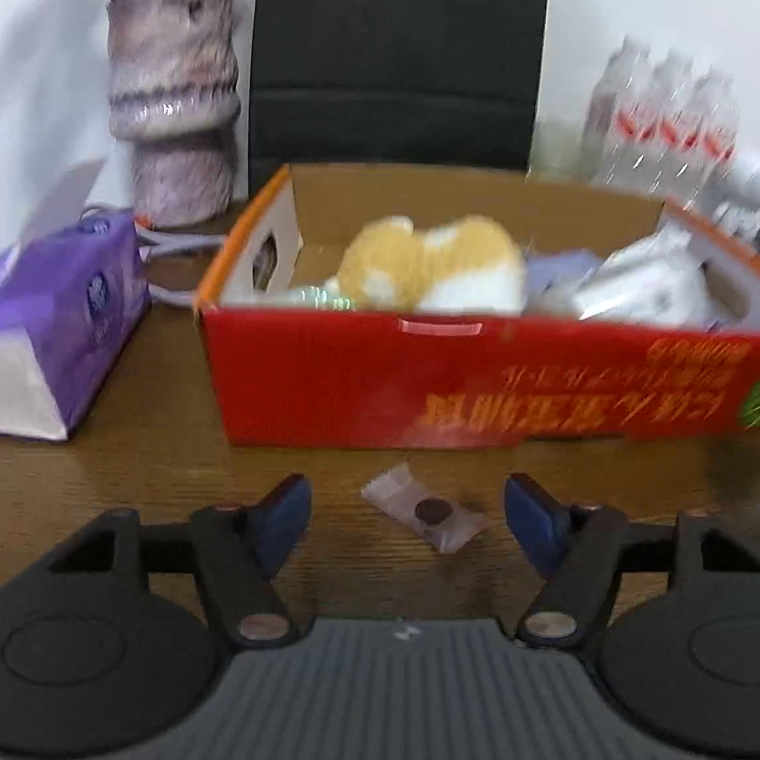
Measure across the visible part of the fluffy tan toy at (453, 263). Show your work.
Actual size ≈ 9.9 cm
Opposite edges: (341, 262), (524, 265)
Size in pixels = √((524 - 341)² + (265 - 262)²) = 183 px
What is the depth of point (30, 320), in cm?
16.8
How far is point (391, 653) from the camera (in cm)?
5.4
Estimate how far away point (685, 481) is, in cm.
20.8
